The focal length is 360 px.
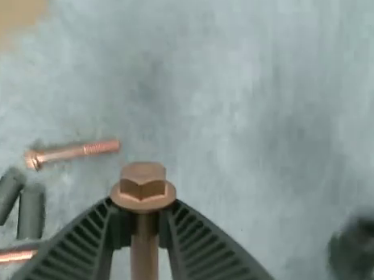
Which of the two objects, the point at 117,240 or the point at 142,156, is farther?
the point at 142,156

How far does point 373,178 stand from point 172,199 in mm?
279

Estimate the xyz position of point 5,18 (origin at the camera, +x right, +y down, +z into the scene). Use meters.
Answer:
(-0.139, -0.094, 0.272)

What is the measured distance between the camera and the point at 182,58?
32.9cm

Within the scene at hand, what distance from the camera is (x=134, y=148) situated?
0.305m

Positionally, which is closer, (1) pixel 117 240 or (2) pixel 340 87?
(1) pixel 117 240

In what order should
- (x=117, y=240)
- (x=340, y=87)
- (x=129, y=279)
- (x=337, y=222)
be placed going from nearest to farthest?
(x=117, y=240), (x=129, y=279), (x=337, y=222), (x=340, y=87)

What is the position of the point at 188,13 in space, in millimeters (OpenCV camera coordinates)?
(1, -117, 338)

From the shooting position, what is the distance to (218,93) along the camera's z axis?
1.078ft

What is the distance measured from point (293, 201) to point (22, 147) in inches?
9.17

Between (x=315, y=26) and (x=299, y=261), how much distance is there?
218 mm

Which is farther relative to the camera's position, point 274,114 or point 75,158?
point 274,114

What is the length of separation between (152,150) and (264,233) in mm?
118

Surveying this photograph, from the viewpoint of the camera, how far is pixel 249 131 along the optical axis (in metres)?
0.327

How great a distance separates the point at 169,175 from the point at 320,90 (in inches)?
6.41

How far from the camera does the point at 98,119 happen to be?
30.5 centimetres

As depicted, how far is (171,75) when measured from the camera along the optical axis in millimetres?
324

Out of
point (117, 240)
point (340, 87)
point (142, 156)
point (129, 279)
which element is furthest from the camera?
point (340, 87)

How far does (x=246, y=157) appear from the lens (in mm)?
322

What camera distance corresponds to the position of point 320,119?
34.2cm

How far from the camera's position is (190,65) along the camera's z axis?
0.329m

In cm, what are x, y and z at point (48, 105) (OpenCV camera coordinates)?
(-11.7, -2.9, 30.0)

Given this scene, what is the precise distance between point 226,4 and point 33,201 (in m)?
0.245
